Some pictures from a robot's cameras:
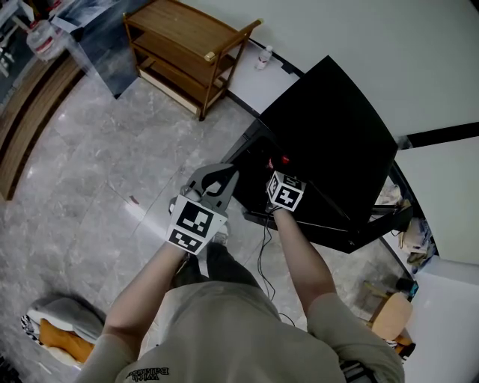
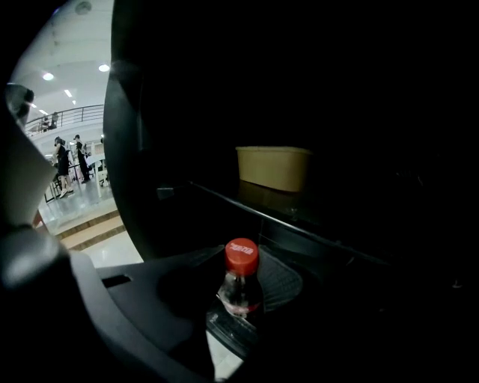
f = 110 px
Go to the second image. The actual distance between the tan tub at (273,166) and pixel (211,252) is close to ten centimetres.
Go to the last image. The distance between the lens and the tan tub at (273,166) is twelve centimetres.
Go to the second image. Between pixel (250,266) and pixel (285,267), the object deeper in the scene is pixel (250,266).
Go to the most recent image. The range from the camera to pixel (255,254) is nine centimetres.
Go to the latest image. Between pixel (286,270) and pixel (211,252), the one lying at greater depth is pixel (211,252).
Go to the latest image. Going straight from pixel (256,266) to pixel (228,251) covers three centimetres.
